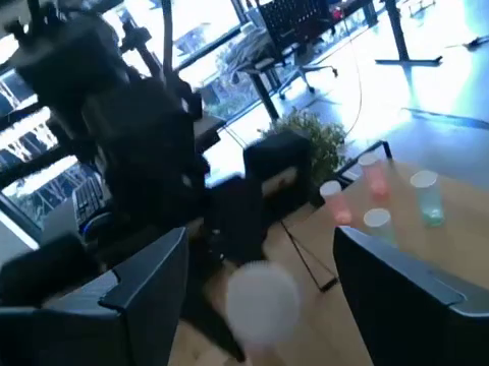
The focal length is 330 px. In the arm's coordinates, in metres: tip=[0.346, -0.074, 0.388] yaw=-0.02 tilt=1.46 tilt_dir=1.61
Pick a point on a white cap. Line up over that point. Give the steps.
White cap: pixel (376, 217)
Going straight down, the gripper lands: below the picture
Error right in the picture ~ 0.061 m
Error up in the picture ~ 0.202 m
Picture right, in the arm's axes = (cos(yaw), sin(yaw)) = (cos(-0.02), sin(-0.02)) = (1.000, -0.020)
Picture up, in the arm's axes = (-sin(yaw), cos(yaw)) = (0.020, 1.000)
Move = error right * picture right + error up * picture up = 0.061 * (1.000, -0.020) + 0.202 * (0.020, 1.000) = (0.065, 0.201) m
Target = tip + move = (0.346, -0.074) + (0.065, 0.201) = (0.411, 0.127) m
Length of the move = sqrt(0.065**2 + 0.201**2) = 0.211 m
Lined up to begin with (within 0.02 m)? 0.211 >= 0.02, so no
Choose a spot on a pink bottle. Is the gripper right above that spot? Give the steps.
Pink bottle: pixel (369, 163)
Going straight down, the gripper lands: below the picture
Error right in the picture ~ 0.091 m
Error up in the picture ~ 0.300 m
Picture right, in the arm's axes = (cos(yaw), sin(yaw)) = (cos(-0.02), sin(-0.02)) = (1.000, -0.020)
Picture up, in the arm's axes = (-sin(yaw), cos(yaw)) = (0.020, 1.000)
Move = error right * picture right + error up * picture up = 0.091 * (1.000, -0.020) + 0.300 * (0.020, 1.000) = (0.097, 0.298) m
Target = tip + move = (0.346, -0.074) + (0.097, 0.298) = (0.443, 0.224) m
Length of the move = sqrt(0.097**2 + 0.298**2) = 0.313 m
Lined up (within 0.02 m)? 0.313 >= 0.02, so no
